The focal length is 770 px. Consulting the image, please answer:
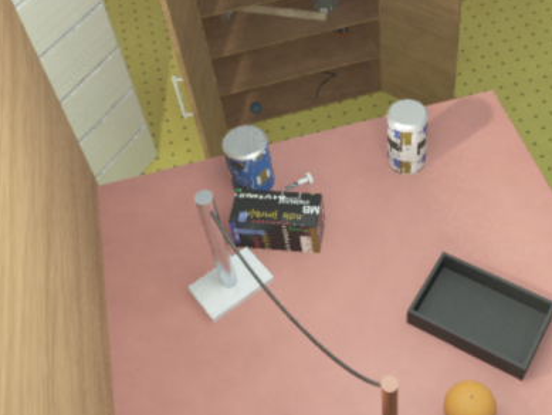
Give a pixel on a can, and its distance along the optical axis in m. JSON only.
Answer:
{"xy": [249, 158], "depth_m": 1.228}

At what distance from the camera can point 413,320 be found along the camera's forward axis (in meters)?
1.12

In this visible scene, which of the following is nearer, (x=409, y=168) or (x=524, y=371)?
(x=524, y=371)

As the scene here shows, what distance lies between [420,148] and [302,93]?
126.5 cm

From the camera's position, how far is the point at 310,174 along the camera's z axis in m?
1.33

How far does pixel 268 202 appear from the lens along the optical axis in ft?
3.98

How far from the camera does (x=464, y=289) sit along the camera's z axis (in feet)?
3.80

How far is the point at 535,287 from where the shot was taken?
1.15 m

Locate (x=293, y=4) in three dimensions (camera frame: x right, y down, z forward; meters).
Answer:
(0.052, -0.611, 2.287)

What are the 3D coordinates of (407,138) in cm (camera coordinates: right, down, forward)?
(21.3, -11.1, 122.7)

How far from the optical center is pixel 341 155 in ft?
4.42

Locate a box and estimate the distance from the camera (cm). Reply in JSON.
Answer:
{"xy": [277, 221], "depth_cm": 119.0}

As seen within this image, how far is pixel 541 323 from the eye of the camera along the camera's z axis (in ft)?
3.65

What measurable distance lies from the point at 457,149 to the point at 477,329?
0.34 meters

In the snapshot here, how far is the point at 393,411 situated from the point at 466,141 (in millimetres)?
634

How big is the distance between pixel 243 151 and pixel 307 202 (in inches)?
5.26

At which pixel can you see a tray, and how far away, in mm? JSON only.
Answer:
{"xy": [481, 314], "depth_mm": 1131}

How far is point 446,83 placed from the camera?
221.7cm
